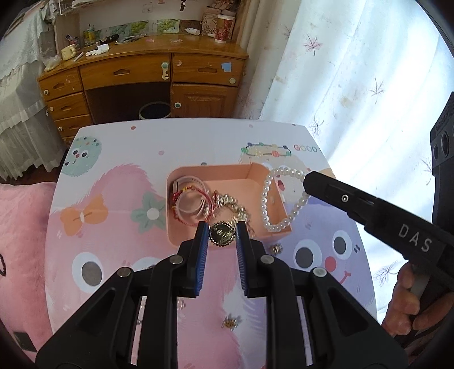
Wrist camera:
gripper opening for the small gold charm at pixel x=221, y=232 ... 0.018 m
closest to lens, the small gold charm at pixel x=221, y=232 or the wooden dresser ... The small gold charm
